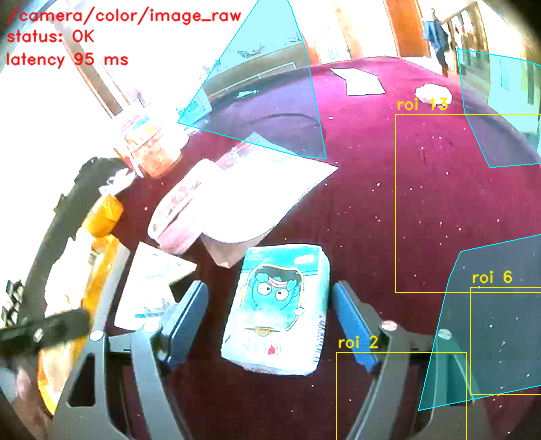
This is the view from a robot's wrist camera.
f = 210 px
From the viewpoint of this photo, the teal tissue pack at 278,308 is 10.9 cm away.
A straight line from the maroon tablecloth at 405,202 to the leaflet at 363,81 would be 34.4 cm long.
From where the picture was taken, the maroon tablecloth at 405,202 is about 13.5 cm away.
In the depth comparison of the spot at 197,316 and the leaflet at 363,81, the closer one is the spot at 197,316.
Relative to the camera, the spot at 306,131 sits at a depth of 25.4 cm.
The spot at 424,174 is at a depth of 14.2 cm.
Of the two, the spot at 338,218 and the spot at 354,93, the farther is the spot at 354,93.
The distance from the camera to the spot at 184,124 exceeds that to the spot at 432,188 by 29.7 cm.
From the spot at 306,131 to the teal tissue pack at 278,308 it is 23.0 cm.
